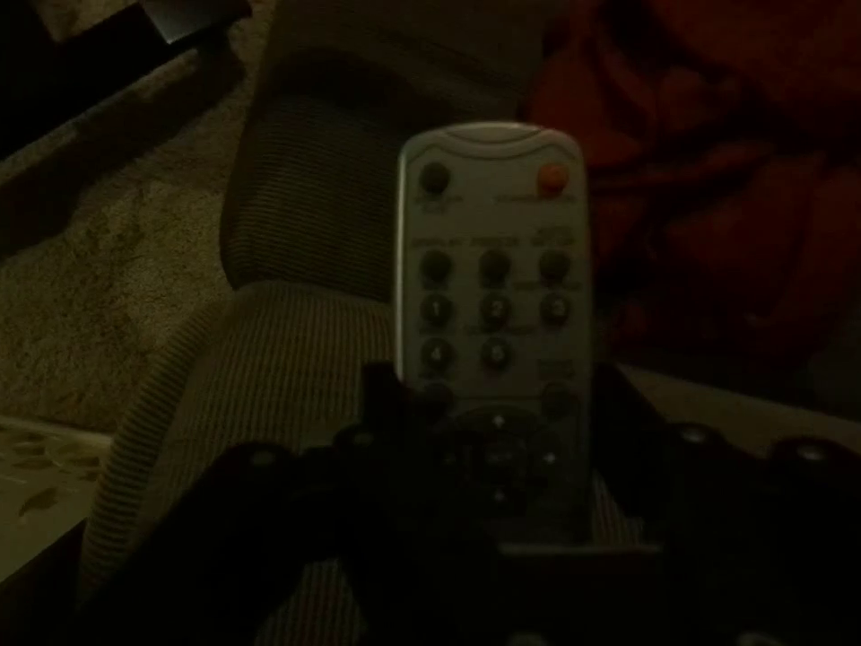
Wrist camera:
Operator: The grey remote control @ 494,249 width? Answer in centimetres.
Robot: around 4.7 centimetres
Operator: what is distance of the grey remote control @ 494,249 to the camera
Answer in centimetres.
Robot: around 15.7 centimetres
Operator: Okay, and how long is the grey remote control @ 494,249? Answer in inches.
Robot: around 3.8 inches
